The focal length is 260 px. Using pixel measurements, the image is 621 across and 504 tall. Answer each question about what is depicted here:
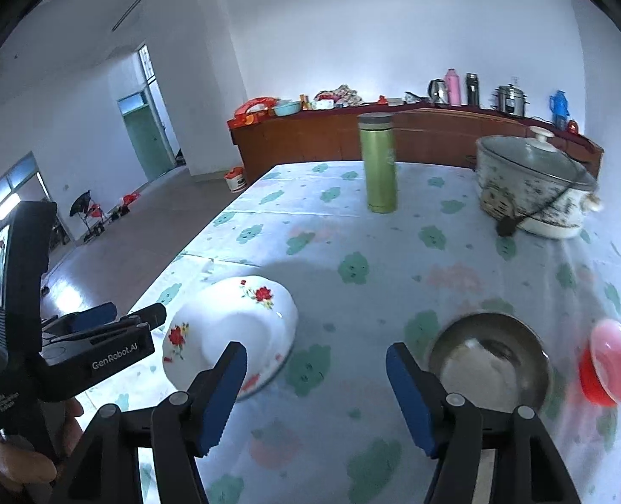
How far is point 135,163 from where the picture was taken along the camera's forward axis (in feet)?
15.262

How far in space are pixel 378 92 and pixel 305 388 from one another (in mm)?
2609

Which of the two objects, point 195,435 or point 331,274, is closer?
point 195,435

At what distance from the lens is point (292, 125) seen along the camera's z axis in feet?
7.628

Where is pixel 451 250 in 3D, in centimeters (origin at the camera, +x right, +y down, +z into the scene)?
(22.1, -0.6, 37.0)

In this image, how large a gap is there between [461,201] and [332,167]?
378 mm

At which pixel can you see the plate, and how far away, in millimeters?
[231,325], 322 millimeters

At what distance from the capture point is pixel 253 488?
0.551 ft

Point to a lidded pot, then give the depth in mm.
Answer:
(530, 185), 311 mm

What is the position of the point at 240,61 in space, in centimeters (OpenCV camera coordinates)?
(-83.7, -230.9, 243.3)

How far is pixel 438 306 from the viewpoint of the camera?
0.296 m

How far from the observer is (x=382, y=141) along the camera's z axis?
1.347 feet

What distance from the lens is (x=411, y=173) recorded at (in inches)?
24.45

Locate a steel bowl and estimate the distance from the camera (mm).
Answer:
(488, 360), 198 mm

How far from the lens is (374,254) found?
1.312ft

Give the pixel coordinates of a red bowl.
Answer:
[610,364]

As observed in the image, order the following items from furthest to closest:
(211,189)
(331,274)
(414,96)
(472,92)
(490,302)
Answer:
(211,189) → (414,96) → (472,92) → (331,274) → (490,302)

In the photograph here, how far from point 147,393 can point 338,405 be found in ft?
0.861

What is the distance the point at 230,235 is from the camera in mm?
540

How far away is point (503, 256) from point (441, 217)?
0.469 feet

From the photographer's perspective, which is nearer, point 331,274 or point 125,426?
point 125,426

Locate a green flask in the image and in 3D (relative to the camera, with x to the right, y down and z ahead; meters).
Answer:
(379, 170), at (0.122, -0.149, 0.445)
